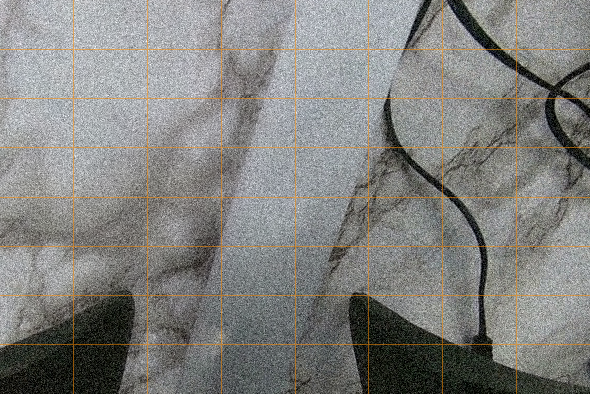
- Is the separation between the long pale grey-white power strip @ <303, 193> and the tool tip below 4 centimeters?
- No.
